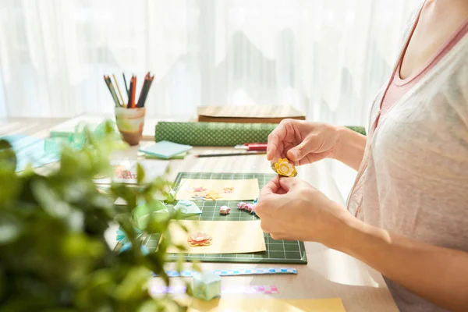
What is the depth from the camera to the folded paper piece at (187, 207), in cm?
87.3
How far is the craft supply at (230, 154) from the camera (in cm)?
124.4
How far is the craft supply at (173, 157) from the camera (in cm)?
121.0
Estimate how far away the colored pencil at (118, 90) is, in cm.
129.8
